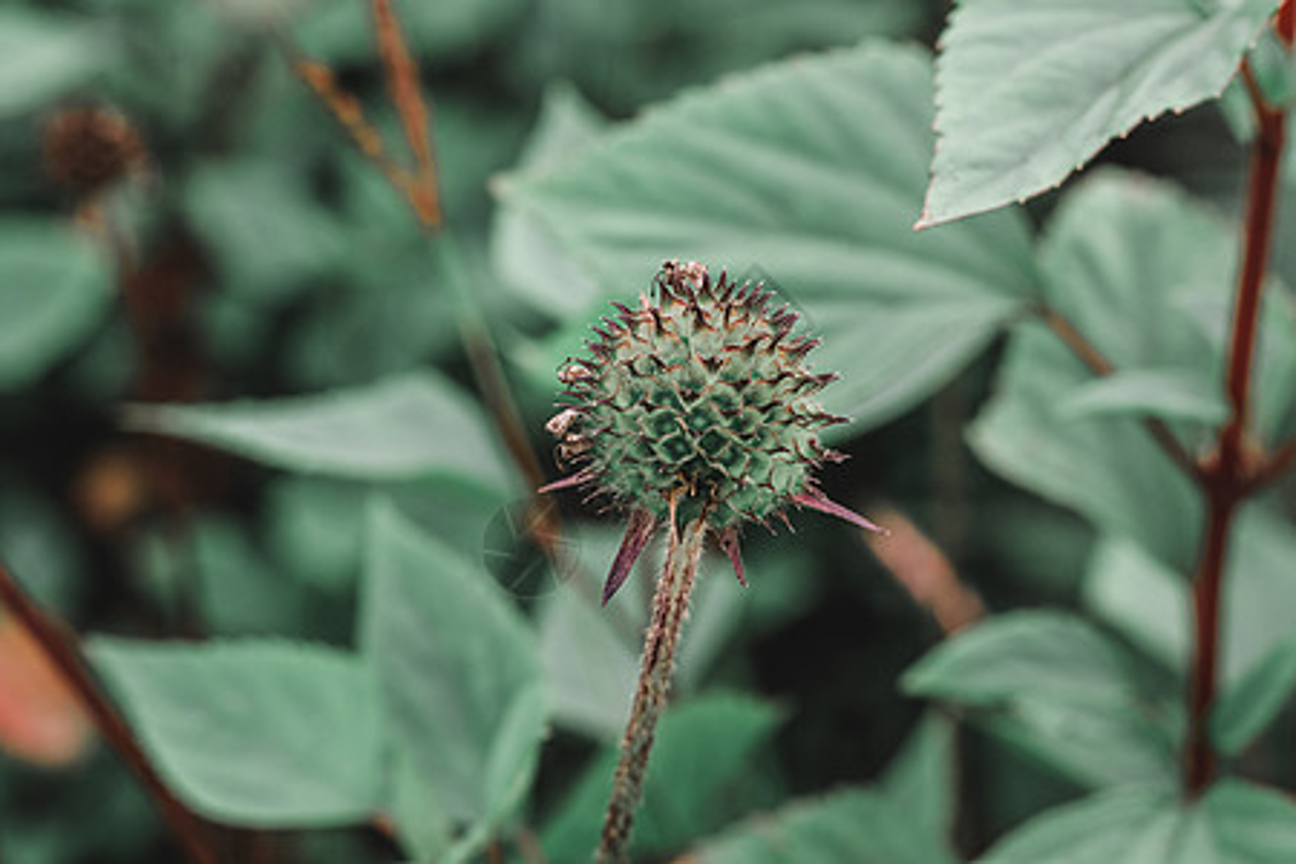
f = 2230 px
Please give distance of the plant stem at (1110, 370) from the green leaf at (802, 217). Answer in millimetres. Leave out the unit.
36
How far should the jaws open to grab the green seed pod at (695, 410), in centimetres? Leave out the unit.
2.5
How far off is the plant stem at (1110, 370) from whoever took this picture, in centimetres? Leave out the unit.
23.0
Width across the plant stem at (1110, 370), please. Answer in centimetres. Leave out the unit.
0.2
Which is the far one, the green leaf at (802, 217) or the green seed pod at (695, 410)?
green leaf
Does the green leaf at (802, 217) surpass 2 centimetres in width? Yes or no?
yes
